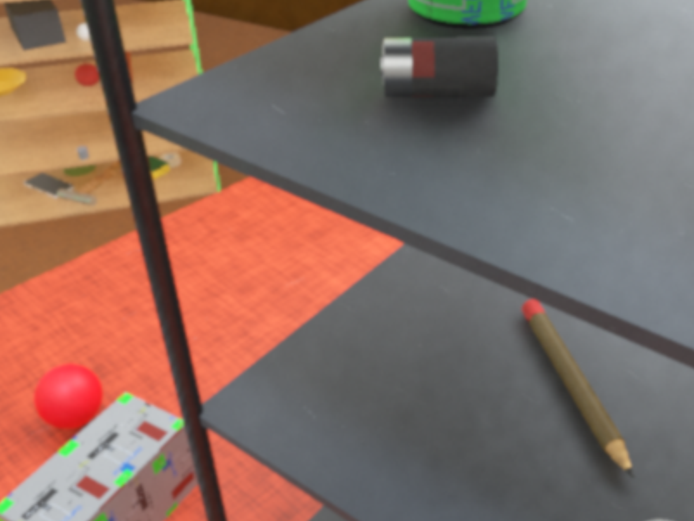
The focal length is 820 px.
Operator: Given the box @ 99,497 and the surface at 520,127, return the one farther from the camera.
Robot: The box @ 99,497
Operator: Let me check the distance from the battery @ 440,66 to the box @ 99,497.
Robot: 0.419 metres
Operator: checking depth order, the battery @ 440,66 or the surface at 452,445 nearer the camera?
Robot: The battery @ 440,66
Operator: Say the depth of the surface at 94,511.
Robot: 0.594 metres
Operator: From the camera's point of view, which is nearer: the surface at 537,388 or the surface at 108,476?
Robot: The surface at 537,388
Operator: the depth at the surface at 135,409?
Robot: 0.670 metres
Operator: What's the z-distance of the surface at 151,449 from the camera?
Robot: 0.636 metres
